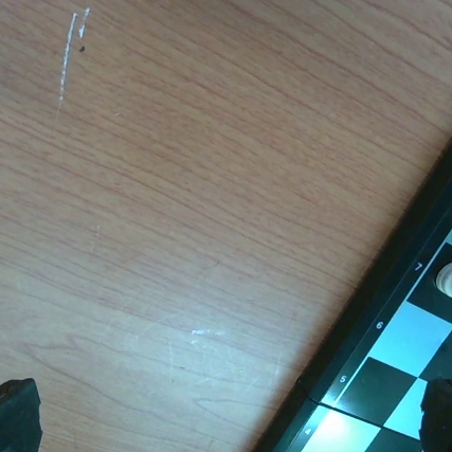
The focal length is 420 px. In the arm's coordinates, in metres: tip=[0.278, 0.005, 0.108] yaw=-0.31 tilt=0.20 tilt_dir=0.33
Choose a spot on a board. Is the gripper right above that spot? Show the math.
Board: at (341, 445)
Spot straight below the gripper: (195, 268)
Offset right in the picture: about 0.071 m
Offset up in the picture: about -0.095 m
Picture right, in the arm's axes = (cos(yaw), sin(yaw)) = (cos(-0.31), sin(-0.31)) = (0.952, -0.305)
Picture up, in the arm's axes = (-sin(yaw), cos(yaw)) = (0.305, 0.952)
Move = offset right * picture right + offset up * picture up = 0.071 * (0.952, -0.305) + (-0.095) * (0.305, 0.952) = (0.039, -0.112) m
Target = tip + move = (0.278, 0.005) + (0.039, -0.112) = (0.317, -0.107) m
Length of the move = sqrt(0.039^2 + (-0.112)^2) = 0.119 m
Lined up (within 0.02 m)? 0.119 >= 0.02, so no
